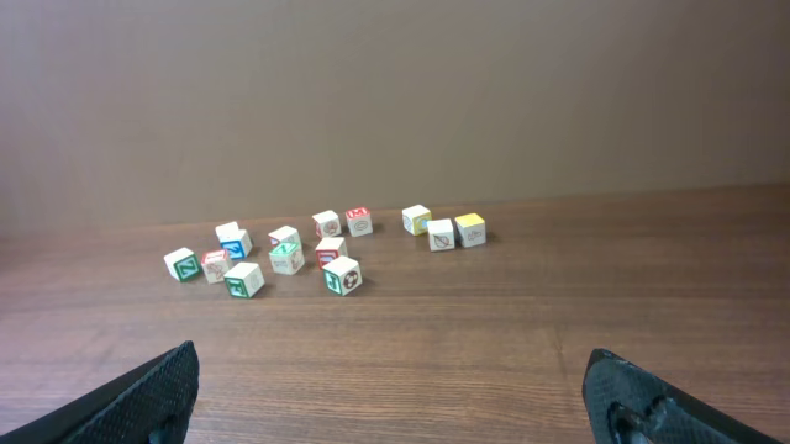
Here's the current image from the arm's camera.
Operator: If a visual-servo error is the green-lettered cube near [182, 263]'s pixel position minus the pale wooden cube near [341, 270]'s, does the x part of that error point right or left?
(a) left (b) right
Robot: a
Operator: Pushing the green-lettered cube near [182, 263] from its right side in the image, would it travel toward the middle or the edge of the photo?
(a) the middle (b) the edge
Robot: b
